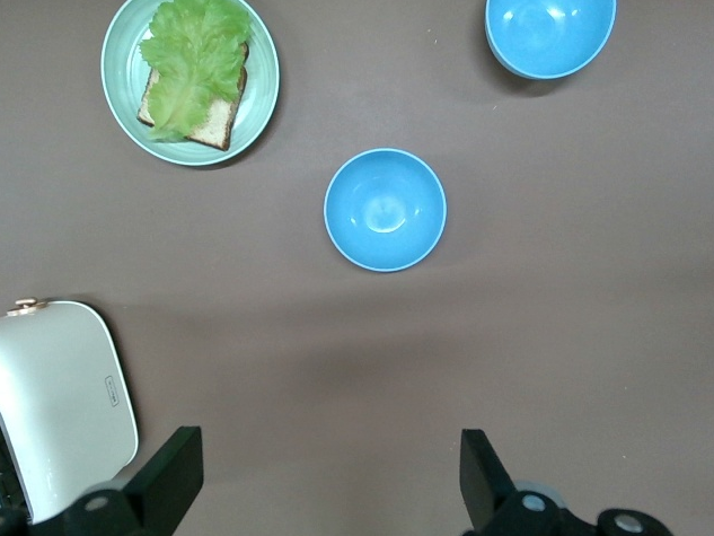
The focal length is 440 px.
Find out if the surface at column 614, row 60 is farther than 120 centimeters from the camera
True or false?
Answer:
false
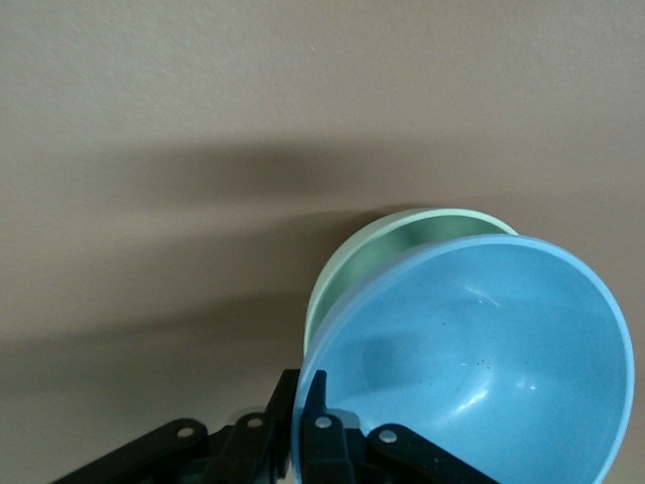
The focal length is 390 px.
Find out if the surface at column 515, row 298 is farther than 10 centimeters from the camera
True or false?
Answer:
true
